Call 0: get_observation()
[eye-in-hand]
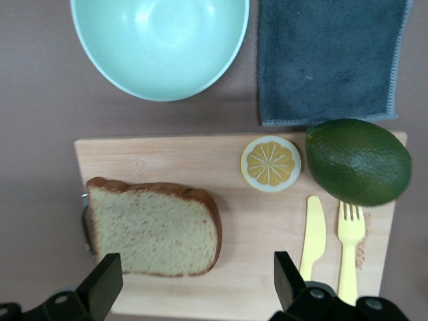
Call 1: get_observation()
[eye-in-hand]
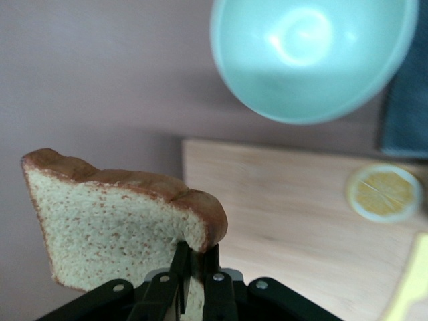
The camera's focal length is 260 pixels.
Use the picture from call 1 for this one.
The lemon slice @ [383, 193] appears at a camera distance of 9.4 inches.
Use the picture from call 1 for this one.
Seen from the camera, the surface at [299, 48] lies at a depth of 8.8 inches.
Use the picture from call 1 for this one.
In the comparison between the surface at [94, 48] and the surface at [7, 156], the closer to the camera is the surface at [94, 48].
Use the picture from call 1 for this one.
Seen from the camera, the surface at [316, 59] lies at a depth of 8.7 inches.
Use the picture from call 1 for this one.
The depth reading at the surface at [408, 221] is 9.5 inches.
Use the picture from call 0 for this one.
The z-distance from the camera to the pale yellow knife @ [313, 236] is 10.8 inches.
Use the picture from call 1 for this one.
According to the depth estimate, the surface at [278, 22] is 8.7 inches from the camera.
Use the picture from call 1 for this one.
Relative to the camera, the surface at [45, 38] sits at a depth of 12.9 inches.
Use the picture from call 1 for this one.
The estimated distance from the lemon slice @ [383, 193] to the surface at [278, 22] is 7.2 inches.
